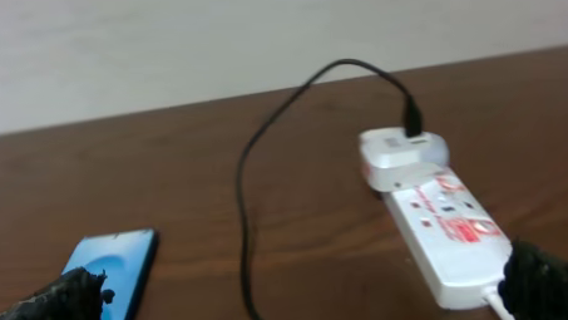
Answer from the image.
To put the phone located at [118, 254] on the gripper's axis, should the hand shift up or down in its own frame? The gripper should go down.
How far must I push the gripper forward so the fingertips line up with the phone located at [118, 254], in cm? About 20.3 centimetres.
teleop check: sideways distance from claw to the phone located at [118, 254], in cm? Around 14.4 centimetres to the left.
